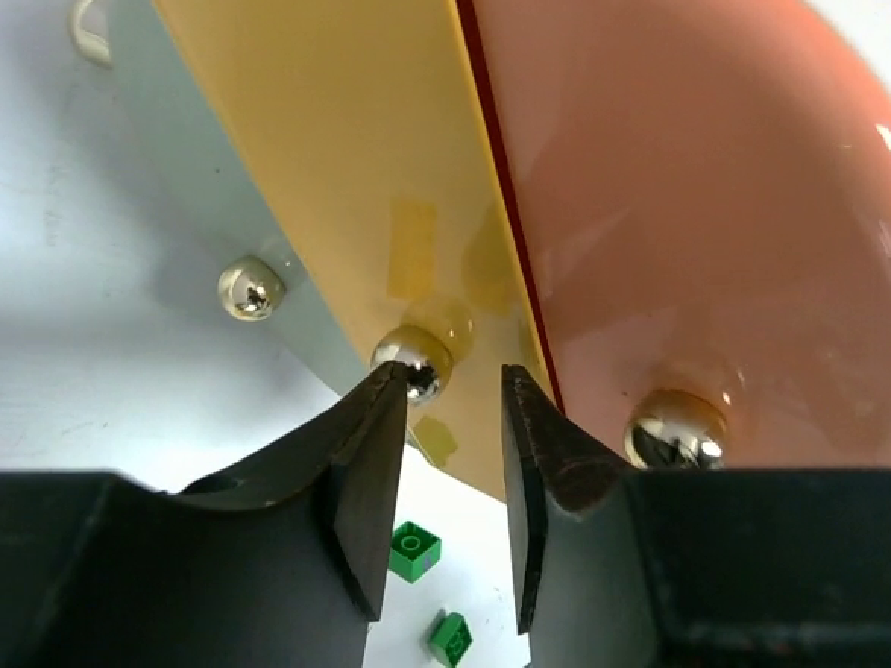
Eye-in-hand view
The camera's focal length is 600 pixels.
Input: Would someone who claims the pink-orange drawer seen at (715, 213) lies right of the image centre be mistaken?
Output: no
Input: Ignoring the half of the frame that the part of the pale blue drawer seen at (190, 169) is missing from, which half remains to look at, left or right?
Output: left
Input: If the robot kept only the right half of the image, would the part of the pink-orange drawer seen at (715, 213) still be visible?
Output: yes
